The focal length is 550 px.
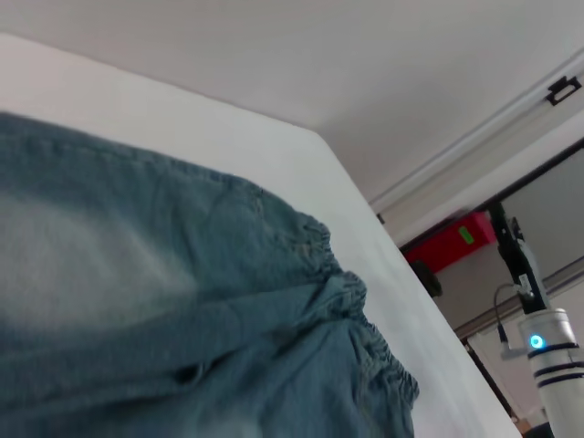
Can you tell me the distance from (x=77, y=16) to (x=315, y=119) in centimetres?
42.1

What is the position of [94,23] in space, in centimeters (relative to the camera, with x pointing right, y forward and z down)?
(-15.9, 46.5, -16.5)

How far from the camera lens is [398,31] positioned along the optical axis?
719mm

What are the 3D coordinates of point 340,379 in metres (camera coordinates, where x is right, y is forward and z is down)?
(0.045, 0.455, 0.129)

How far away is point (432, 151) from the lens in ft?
3.905

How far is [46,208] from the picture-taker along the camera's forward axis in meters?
0.343

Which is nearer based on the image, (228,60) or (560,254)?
(228,60)

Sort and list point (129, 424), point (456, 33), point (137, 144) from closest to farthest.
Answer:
point (129, 424), point (137, 144), point (456, 33)

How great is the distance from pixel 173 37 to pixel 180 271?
24.7 centimetres

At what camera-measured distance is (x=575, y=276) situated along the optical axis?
192.0 cm

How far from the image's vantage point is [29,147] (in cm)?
36.4

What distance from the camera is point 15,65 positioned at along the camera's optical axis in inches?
16.31

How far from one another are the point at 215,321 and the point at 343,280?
0.658ft

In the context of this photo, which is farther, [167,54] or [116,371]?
[167,54]

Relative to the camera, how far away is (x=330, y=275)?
53.9cm

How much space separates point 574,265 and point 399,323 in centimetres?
153.9

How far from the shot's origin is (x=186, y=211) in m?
0.453

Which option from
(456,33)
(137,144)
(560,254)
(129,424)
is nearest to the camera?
(129,424)

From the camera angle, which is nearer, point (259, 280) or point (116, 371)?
point (116, 371)

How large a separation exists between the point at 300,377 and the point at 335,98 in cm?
47.8

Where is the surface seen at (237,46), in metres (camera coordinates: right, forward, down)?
(-0.051, 0.586, -0.184)

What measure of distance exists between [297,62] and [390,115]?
1.017ft

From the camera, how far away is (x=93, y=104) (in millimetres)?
458
